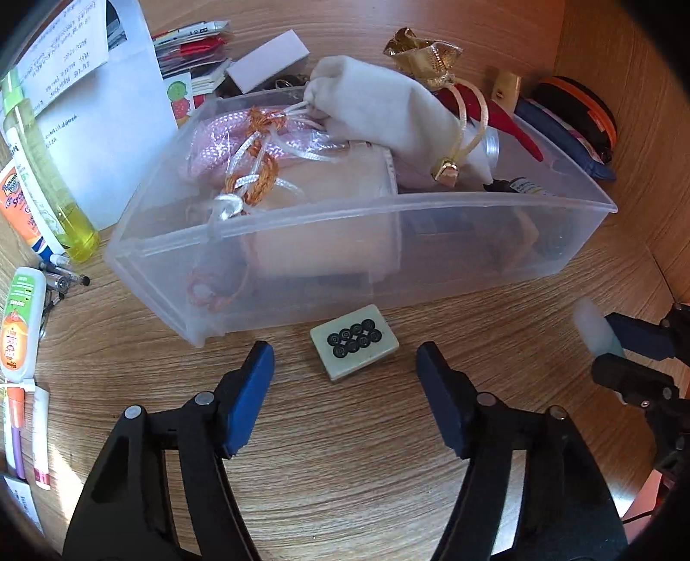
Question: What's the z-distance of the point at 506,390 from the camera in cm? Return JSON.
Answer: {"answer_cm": 10.9}

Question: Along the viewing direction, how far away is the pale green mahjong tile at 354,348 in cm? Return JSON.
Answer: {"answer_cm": 10.9}

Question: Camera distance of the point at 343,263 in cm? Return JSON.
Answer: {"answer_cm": 9.5}

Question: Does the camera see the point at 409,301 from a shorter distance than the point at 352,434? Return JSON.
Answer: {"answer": false}

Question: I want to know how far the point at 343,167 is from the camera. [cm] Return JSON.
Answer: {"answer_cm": 9.4}

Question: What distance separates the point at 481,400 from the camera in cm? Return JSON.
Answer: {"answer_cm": 7.1}

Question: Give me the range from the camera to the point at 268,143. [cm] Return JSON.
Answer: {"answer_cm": 8.8}

